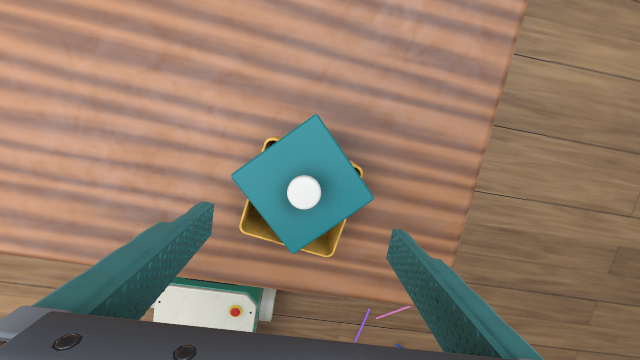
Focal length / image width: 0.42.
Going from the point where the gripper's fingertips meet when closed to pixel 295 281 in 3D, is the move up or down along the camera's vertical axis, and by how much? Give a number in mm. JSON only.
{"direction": "down", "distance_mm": 113}

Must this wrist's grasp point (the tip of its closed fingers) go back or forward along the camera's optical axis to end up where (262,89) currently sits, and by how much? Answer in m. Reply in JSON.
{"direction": "forward", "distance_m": 0.157}

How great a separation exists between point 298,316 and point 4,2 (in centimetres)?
128.0

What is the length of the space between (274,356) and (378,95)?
35.4cm

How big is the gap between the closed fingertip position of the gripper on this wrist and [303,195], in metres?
0.09

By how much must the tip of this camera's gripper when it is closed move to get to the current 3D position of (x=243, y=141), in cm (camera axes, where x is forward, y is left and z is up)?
(16.9, 8.9, 8.9)

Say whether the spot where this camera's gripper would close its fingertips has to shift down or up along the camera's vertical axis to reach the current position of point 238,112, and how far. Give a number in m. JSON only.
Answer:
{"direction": "up", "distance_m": 0.125}

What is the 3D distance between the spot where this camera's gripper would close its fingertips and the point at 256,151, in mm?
202

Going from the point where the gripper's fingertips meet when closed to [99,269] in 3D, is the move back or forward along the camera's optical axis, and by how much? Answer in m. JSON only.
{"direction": "back", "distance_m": 0.102}

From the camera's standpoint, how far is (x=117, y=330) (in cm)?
6.4

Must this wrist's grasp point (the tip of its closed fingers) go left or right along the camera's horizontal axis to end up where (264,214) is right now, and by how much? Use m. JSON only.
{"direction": "left", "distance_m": 0.052}

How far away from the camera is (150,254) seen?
0.388ft

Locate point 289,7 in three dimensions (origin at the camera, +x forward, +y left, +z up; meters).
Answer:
(0.346, 0.037, 0.212)

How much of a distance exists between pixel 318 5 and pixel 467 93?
22.6 cm

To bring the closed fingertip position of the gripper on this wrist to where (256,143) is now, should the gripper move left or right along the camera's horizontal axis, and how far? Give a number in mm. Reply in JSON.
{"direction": "left", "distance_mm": 73}

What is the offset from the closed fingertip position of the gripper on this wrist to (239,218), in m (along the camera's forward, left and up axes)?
(0.188, 0.100, -0.016)

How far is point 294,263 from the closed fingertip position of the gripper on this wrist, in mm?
224

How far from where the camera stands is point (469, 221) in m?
1.23

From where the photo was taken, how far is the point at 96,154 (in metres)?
0.36

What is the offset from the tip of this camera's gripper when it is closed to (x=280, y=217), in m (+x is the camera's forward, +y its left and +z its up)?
(0.121, 0.034, -0.006)
